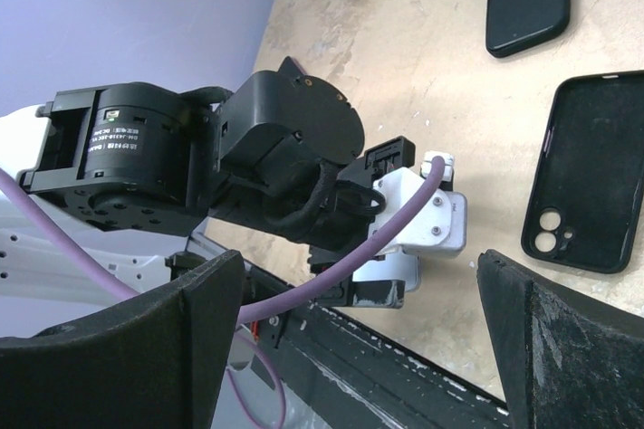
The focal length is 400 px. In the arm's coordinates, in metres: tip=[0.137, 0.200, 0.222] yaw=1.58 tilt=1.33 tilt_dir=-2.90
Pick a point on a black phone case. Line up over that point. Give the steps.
Black phone case: pixel (601, 130)
Where the gripper would land: (560, 306)
Offset right in the image ≈ 0.053 m
Offset up in the image ≈ 0.127 m
Image right, in the arm's axes = (cos(yaw), sin(yaw)) = (cos(1.58), sin(1.58)) = (-0.009, 1.000)
Image up, in the arm's axes = (-sin(yaw), cos(yaw)) = (-1.000, -0.009)
Move = offset right · image right + offset up · image up = 0.053 · (-0.009, 1.000) + 0.127 · (-1.000, -0.009) = (-0.127, 0.052) m
Goal = tip + move = (0.137, 0.200) + (-0.127, 0.052) = (0.010, 0.252) m
Length of the move = √((-0.127)² + 0.052²) = 0.137 m
Lined up already (within 0.02 m)? 0.137 ≥ 0.02, so no
